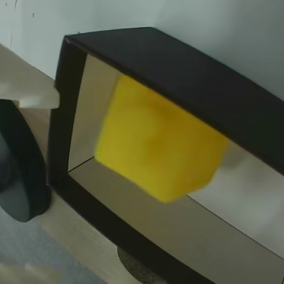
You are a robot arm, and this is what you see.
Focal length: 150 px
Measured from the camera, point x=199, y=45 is 12.0 cm away.
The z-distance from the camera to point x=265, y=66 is 10.9 cm.
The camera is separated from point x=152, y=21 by 12.7 cm.
